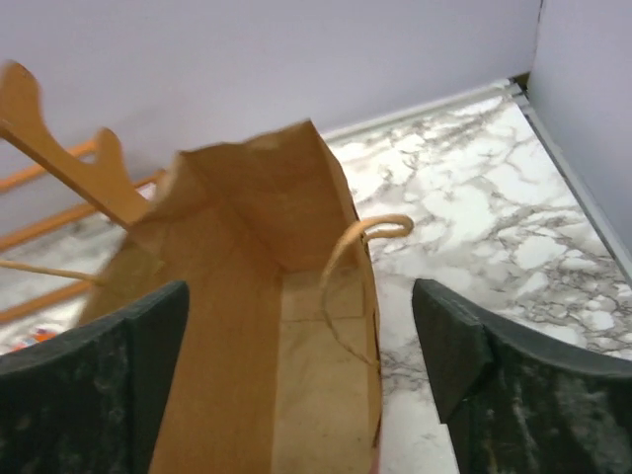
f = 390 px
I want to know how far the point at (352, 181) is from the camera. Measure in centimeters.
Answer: 60.0 centimeters
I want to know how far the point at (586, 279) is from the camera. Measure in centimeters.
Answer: 43.3 centimeters
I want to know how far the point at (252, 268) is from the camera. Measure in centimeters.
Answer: 45.0 centimeters
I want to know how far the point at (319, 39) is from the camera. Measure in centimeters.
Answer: 53.8 centimeters
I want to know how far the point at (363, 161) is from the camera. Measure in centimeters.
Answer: 61.3 centimeters
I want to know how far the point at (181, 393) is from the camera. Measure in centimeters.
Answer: 30.0 centimeters
